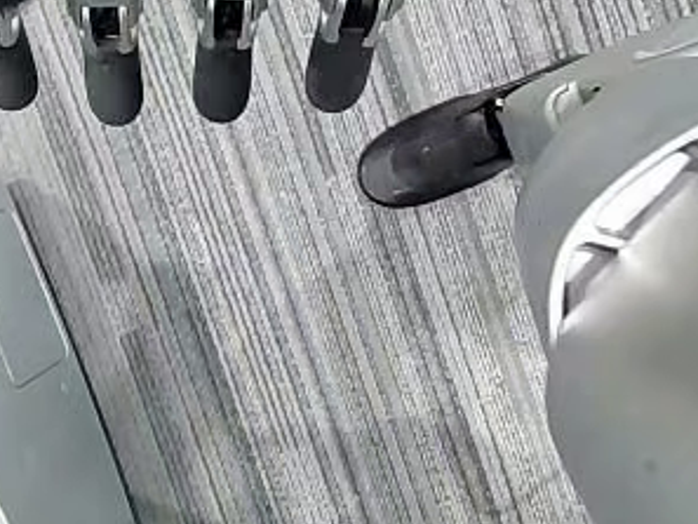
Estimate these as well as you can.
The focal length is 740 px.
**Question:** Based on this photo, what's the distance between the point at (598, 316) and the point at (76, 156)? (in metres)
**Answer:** 0.475

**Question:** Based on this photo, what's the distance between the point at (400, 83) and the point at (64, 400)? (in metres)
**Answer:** 0.357

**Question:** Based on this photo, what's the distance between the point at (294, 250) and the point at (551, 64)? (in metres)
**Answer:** 0.224

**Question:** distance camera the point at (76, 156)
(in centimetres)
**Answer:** 57.7

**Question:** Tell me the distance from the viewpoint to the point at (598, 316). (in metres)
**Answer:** 0.208

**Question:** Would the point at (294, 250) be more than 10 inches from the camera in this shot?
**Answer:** Yes

